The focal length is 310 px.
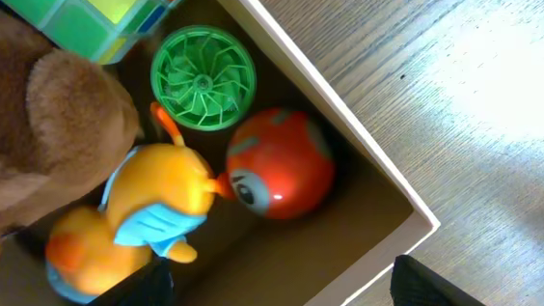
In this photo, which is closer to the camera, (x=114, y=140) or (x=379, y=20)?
(x=114, y=140)

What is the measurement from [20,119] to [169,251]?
3.53 inches

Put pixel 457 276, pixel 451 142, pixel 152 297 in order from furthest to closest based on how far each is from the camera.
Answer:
pixel 457 276 → pixel 451 142 → pixel 152 297

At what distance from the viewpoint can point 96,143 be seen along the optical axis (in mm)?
118

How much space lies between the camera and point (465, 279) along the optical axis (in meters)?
0.263

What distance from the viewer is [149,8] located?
0.133 meters

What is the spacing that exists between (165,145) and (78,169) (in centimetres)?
5.2

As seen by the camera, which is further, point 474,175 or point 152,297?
point 474,175

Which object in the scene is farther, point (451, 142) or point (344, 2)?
point (451, 142)

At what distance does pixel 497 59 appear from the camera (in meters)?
0.200

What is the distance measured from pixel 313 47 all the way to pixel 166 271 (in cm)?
14.6

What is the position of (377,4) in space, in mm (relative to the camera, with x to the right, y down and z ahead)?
(62, -87, 182)

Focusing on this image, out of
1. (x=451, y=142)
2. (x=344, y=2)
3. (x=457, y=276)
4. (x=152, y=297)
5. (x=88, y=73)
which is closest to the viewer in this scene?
(x=152, y=297)

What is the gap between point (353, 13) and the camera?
182mm

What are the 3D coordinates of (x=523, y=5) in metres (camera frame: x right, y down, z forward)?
(0.159, -0.093, 0.191)

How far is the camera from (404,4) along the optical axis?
184 millimetres

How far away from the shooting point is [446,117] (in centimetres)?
21.0

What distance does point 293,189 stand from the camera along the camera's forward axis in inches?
6.11

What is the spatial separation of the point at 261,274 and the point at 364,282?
0.069 m

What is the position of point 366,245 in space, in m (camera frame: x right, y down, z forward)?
(0.038, 0.037, 0.123)

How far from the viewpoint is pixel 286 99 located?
0.629ft

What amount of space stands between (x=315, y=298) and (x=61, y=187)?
107 millimetres

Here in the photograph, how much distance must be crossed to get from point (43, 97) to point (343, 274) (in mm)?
124
